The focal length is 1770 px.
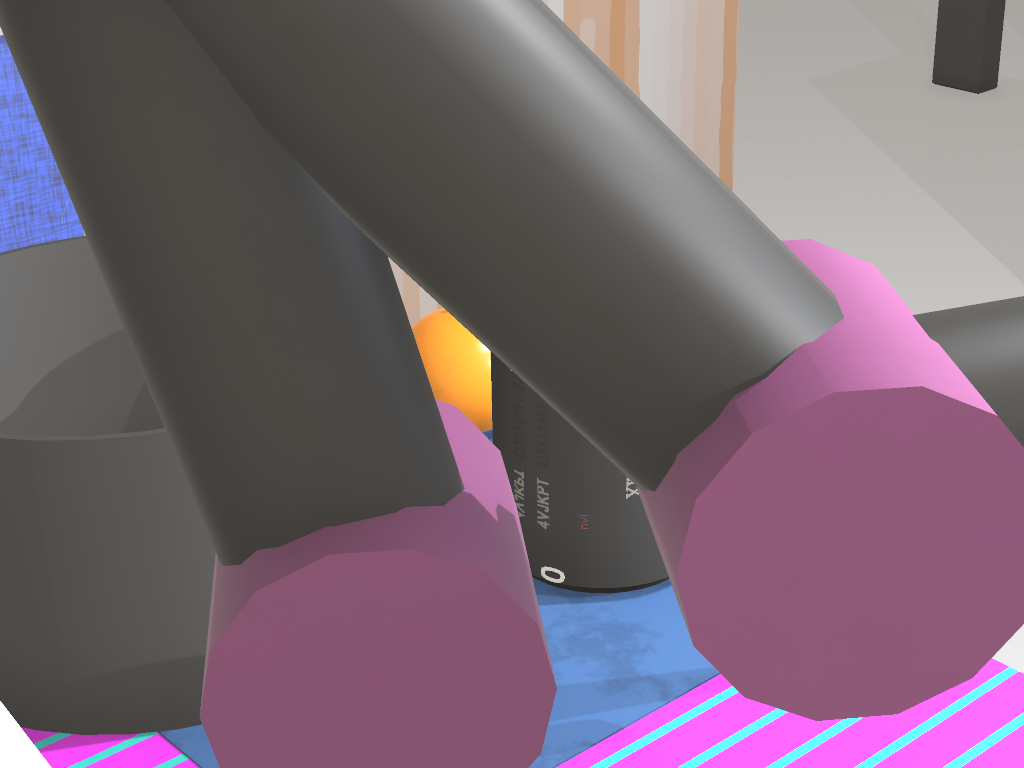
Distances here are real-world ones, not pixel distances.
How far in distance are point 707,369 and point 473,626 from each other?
0.083 meters

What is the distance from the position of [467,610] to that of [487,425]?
396 mm

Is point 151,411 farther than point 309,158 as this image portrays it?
Yes

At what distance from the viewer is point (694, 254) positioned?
1.246 ft

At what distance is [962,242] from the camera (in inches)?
111.77

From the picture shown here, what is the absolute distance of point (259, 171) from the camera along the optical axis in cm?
37.8

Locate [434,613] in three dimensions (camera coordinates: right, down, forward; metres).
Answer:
(-0.018, 0.053, 0.408)

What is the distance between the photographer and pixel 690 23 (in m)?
1.991

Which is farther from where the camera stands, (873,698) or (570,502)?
(570,502)

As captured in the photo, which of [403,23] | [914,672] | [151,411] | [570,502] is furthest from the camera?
[151,411]

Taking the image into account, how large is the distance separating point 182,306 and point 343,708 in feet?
0.337

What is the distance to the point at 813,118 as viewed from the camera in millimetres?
3494

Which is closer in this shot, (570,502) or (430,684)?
(430,684)

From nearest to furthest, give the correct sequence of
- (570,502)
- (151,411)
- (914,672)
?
(914,672) → (570,502) → (151,411)

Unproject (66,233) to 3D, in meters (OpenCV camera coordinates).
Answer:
(-0.286, -0.097, 1.137)

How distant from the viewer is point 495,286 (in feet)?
1.241

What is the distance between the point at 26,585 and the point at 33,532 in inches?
0.85

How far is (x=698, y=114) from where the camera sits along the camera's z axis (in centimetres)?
204.7

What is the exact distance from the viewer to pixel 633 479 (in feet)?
1.364

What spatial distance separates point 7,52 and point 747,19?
11.110ft

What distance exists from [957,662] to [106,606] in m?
0.303

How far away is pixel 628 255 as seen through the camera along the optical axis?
374 mm

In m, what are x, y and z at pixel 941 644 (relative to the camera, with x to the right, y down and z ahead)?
(0.096, 0.058, 0.395)
